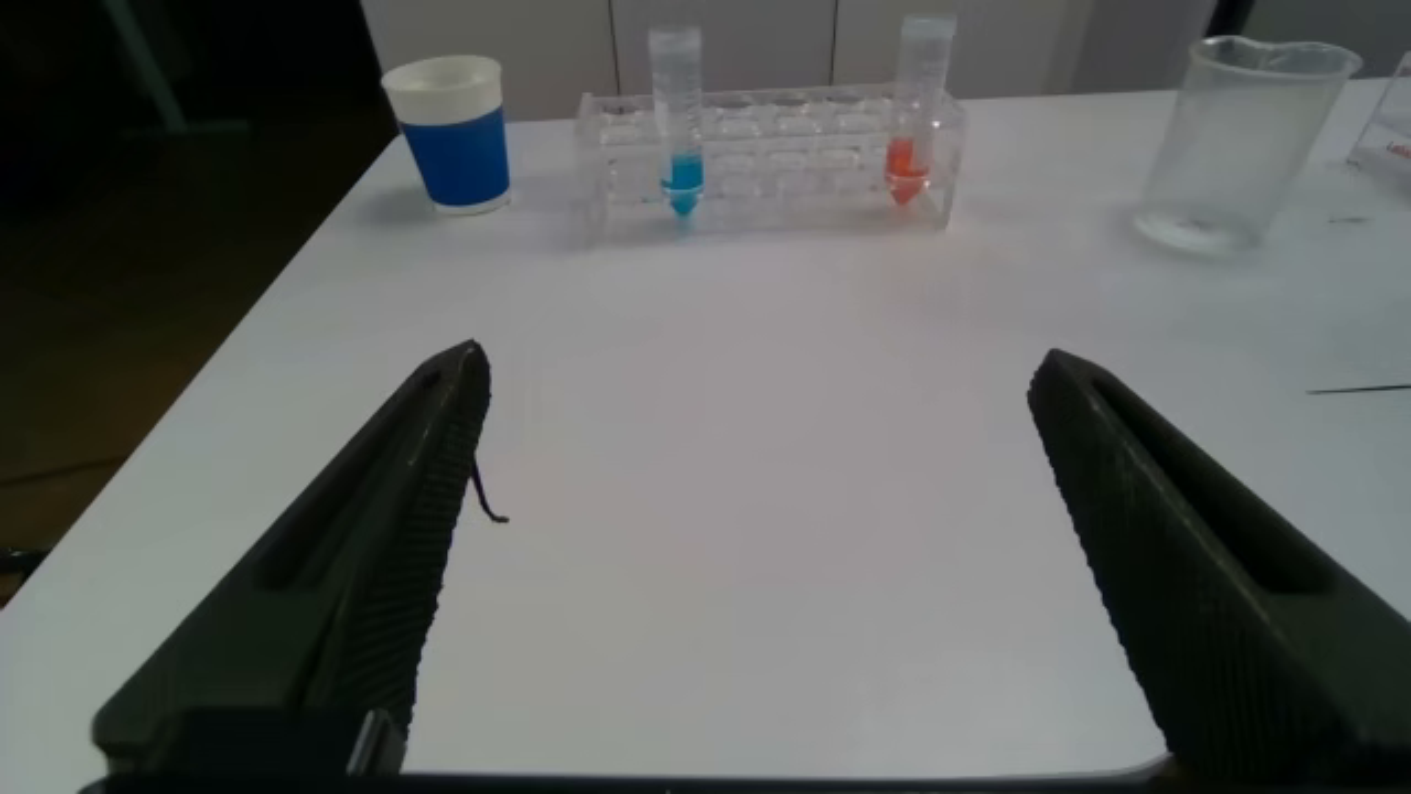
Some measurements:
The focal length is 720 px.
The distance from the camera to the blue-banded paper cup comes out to 44.1 centimetres.
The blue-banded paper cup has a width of 6.4 centimetres.
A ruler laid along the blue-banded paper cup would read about 10.3 centimetres.
